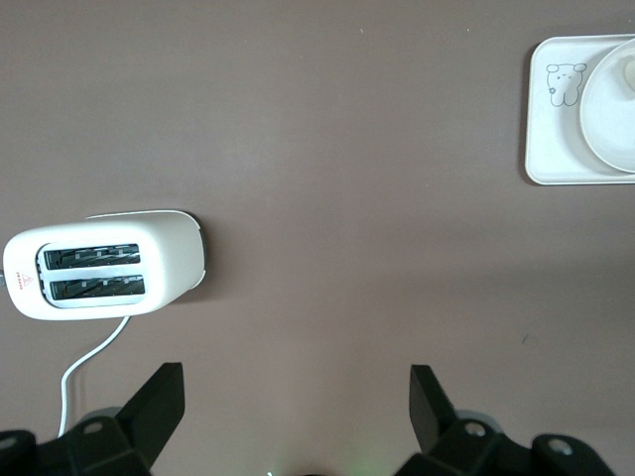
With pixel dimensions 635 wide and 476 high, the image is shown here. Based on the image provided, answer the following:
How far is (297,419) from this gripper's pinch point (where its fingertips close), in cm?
59.0

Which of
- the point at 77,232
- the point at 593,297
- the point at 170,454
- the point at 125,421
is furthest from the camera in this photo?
the point at 170,454

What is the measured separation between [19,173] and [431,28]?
0.72 metres

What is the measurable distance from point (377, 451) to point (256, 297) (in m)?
0.36

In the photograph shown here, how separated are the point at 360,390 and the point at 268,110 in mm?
503

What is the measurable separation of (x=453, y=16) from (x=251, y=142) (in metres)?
0.37

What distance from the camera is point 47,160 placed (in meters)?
0.64

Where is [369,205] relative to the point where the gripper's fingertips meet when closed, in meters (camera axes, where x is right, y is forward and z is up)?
(0.091, 0.469, 0.122)

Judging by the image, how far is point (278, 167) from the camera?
0.63m

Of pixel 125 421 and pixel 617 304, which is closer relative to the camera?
pixel 125 421

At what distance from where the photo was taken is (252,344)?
0.68m

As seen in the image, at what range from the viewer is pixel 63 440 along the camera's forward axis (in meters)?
0.10

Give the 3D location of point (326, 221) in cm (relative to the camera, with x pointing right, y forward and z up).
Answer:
(1.0, 64.0, 3.4)

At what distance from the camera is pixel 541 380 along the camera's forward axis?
0.67 metres

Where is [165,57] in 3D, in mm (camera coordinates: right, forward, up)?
(-248, 610, 296)

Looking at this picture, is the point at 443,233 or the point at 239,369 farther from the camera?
the point at 239,369

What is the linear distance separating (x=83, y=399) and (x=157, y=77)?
0.59 m

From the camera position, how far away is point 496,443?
0.326 feet

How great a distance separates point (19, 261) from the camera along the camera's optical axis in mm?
502

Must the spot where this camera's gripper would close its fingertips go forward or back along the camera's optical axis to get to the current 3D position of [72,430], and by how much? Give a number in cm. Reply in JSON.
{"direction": "back", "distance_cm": 6.0}

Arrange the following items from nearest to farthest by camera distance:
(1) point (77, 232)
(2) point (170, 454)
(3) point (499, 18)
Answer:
1. (1) point (77, 232)
2. (3) point (499, 18)
3. (2) point (170, 454)

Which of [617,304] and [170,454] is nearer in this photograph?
[617,304]

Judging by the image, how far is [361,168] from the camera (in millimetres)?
625

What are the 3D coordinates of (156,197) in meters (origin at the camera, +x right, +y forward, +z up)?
(-0.276, 0.644, 0.075)

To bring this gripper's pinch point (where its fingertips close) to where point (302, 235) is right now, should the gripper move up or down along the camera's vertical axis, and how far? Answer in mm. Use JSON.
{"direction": "up", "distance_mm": 74}

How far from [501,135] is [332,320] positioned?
41.0cm

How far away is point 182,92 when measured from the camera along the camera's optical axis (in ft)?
2.02
